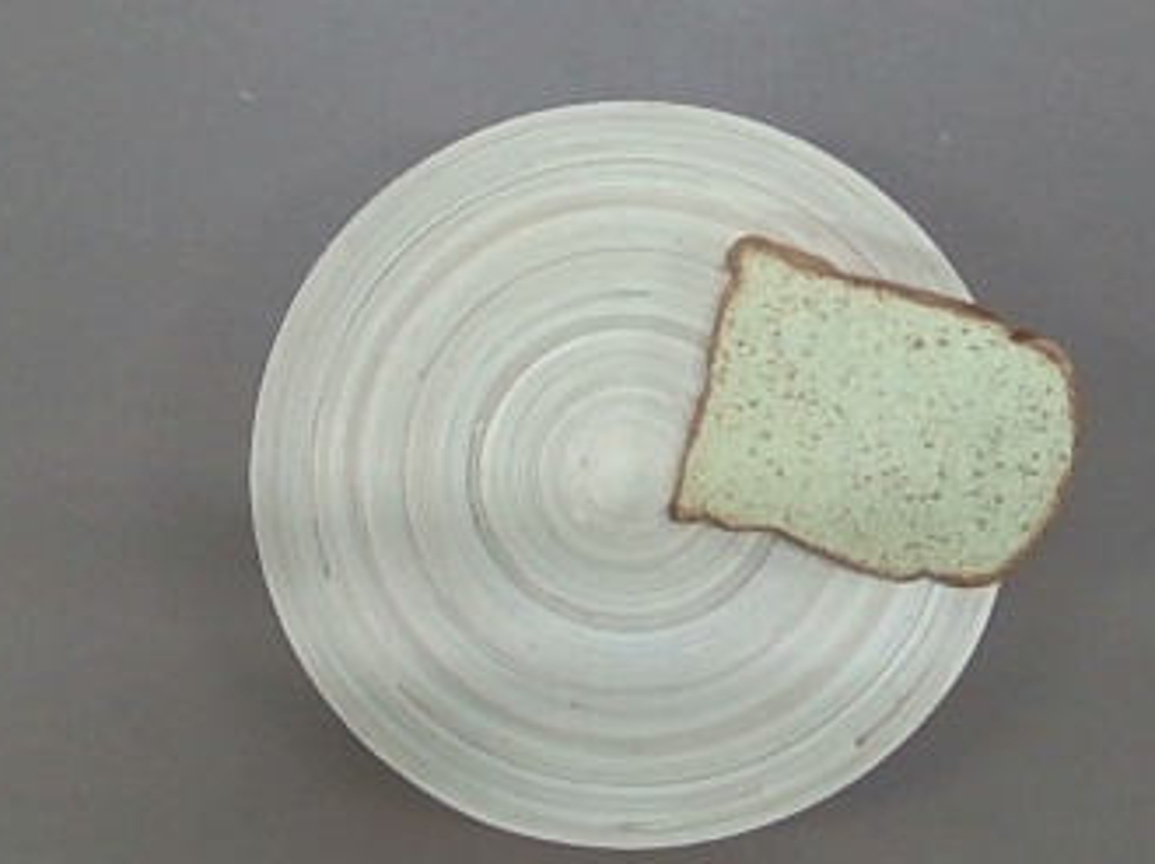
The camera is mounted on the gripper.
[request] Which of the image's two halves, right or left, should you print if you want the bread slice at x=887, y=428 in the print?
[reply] right
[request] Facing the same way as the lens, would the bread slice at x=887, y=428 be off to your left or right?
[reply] right
